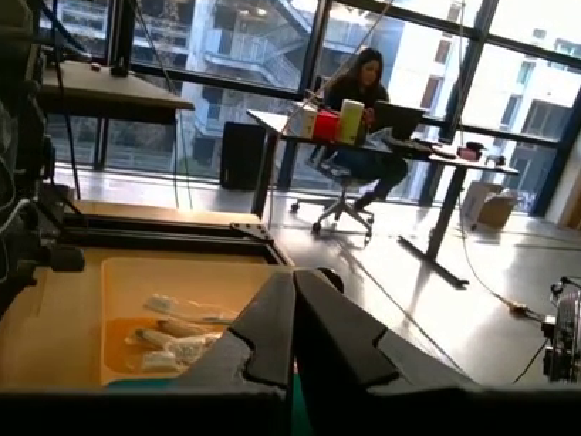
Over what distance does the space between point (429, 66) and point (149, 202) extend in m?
2.56

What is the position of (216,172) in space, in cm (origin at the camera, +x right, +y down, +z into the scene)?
(-59.5, -36.3, 362.1)

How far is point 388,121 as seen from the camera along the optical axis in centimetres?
262.8

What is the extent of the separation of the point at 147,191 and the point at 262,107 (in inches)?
43.40

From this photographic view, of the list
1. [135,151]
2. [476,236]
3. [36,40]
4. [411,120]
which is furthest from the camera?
[476,236]

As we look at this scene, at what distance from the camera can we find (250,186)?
3.54 metres

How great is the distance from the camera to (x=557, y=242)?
4405mm

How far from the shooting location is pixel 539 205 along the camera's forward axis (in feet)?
15.42

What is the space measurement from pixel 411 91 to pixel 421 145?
137.2cm

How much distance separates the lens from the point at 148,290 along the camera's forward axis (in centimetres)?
49.6

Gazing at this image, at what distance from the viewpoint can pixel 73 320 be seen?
1.521ft

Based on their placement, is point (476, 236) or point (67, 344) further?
point (476, 236)

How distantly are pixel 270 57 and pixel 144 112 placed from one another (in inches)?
102.02

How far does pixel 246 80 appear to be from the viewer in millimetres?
3472

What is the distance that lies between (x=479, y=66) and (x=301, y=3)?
5.446 feet

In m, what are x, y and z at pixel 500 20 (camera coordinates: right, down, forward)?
(1.725, -1.632, 3.871)

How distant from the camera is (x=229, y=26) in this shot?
10.878 feet

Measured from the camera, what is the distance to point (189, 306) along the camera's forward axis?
1.655ft

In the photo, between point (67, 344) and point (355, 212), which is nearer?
point (67, 344)

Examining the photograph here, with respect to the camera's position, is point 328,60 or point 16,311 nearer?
point 16,311

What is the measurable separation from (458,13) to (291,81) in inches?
58.23

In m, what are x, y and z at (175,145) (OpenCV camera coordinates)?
(-0.884, -0.554, 3.442)

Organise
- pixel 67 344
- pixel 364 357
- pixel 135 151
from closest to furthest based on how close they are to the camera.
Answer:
1. pixel 364 357
2. pixel 67 344
3. pixel 135 151
